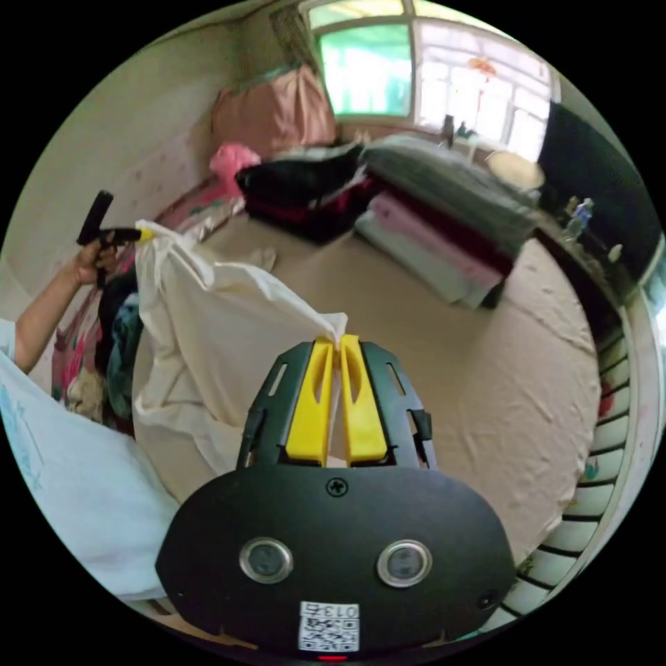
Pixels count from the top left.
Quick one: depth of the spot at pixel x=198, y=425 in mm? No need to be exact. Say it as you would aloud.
Three hundred seven millimetres
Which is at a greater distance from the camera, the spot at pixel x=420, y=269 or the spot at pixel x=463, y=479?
The spot at pixel x=420, y=269
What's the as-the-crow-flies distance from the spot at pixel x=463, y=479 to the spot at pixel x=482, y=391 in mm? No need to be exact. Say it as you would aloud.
One hundred sixty-three millimetres
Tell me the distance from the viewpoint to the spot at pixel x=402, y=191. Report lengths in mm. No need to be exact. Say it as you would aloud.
Three hundred thirty-three millimetres
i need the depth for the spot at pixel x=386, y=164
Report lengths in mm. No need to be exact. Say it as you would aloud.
Three hundred five millimetres
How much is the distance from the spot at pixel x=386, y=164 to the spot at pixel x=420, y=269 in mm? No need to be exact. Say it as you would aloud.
Two hundred forty-six millimetres
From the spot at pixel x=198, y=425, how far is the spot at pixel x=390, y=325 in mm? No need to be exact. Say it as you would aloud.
Four hundred thirty millimetres
